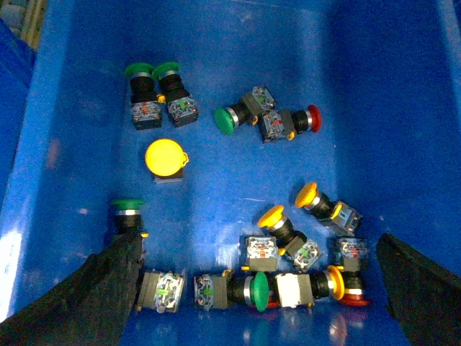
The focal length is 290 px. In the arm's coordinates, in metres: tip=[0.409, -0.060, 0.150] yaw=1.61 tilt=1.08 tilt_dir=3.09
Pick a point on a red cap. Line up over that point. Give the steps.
Red cap: pixel (313, 117)
Going straight down, the gripper lands at: (195, 311)
Error right in the image: about 0.132 m
Error up in the image: about 0.230 m
Image right, in the arm's axes = (cos(yaw), sin(yaw)) = (cos(1.61), sin(1.61)) = (-0.039, 0.999)
Image up, in the arm's axes = (-sin(yaw), cos(yaw)) = (-0.999, -0.039)
Move = error right * image right + error up * image up = 0.132 * (-0.039, 0.999) + 0.230 * (-0.999, -0.039) = (-0.235, 0.123) m
Target = tip + move = (0.409, -0.060) + (-0.235, 0.123) = (0.174, 0.063) m
Length of the move = sqrt((-0.235)^2 + 0.123^2) = 0.265 m
Already lined up (within 0.02 m)? 0.265 >= 0.02, so no
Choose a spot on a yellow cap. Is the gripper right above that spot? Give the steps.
Yellow cap: pixel (164, 156)
Going straight down, the gripper lands at: (195, 311)
Error right in the image: about -0.048 m
Error up in the image: about 0.134 m
Image right, in the arm's axes = (cos(yaw), sin(yaw)) = (cos(1.61), sin(1.61)) = (-0.039, 0.999)
Image up, in the arm's axes = (-sin(yaw), cos(yaw)) = (-0.999, -0.039)
Move = error right * image right + error up * image up = -0.048 * (-0.039, 0.999) + 0.134 * (-0.999, -0.039) = (-0.132, -0.053) m
Target = tip + move = (0.409, -0.060) + (-0.132, -0.053) = (0.277, -0.113) m
Length of the move = sqrt((-0.132)^2 + (-0.053)^2) = 0.142 m
Lined up (within 0.02 m)? 0.142 >= 0.02, so no
